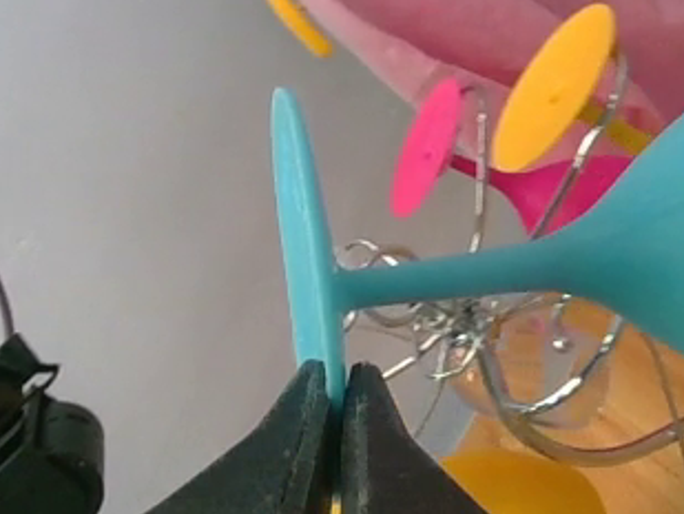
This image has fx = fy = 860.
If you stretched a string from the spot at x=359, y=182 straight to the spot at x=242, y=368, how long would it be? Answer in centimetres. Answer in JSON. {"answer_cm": 22.5}
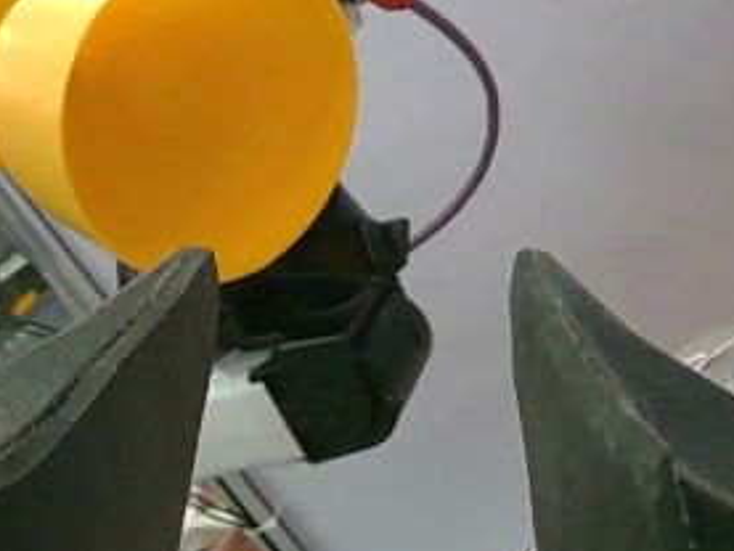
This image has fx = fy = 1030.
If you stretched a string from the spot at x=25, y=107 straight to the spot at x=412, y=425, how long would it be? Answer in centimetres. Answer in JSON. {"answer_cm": 72.6}
